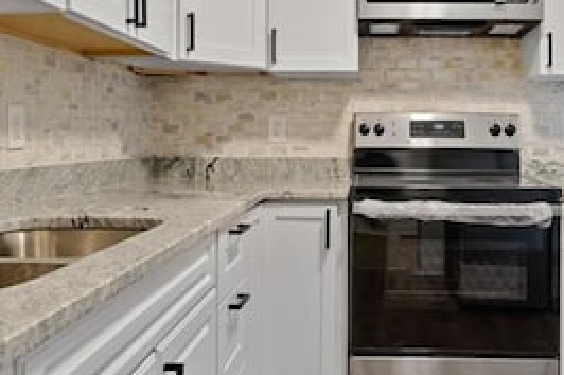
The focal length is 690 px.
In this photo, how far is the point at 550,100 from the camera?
298cm

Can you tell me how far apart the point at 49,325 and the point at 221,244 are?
118 centimetres

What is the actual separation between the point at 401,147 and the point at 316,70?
521 mm

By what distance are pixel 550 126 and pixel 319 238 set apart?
1.22 meters

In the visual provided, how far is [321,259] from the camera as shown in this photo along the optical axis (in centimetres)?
263

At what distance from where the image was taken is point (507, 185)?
102 inches

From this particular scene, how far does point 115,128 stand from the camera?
9.18 feet

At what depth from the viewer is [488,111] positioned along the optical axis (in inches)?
119

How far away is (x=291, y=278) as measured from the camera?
2653 millimetres

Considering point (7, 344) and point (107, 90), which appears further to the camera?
point (107, 90)

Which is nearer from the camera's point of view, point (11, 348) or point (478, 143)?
point (11, 348)

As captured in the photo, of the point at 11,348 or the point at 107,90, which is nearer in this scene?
the point at 11,348

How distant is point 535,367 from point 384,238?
0.72 metres

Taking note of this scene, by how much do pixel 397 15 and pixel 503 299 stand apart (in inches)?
45.6

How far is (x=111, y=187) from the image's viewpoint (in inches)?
108

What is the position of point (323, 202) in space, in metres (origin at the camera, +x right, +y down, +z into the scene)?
(0.16, 0.05, 2.62)

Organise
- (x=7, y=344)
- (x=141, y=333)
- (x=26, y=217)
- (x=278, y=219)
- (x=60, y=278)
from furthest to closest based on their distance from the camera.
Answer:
(x=278, y=219) > (x=26, y=217) > (x=141, y=333) > (x=60, y=278) > (x=7, y=344)

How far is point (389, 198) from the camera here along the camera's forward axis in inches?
101

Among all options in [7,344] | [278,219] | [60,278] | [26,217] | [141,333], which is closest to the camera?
[7,344]

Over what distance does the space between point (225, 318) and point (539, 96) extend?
174 cm

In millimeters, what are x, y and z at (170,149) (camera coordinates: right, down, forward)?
(-494, -185, 3226)

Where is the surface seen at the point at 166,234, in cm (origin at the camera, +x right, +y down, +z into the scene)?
(-24, 9, 152)

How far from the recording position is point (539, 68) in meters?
2.71
